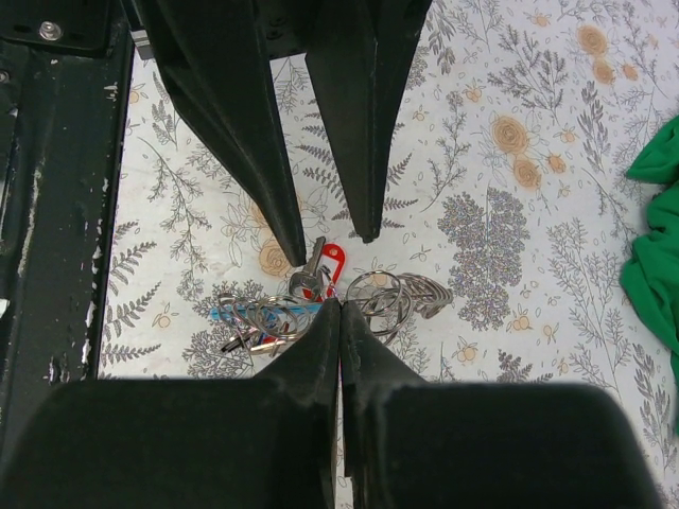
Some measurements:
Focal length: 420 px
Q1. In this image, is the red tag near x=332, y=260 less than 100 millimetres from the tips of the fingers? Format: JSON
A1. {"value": false}

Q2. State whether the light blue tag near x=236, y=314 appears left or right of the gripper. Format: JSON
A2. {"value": "left"}

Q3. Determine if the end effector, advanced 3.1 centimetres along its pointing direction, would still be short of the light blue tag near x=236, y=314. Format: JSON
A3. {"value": true}

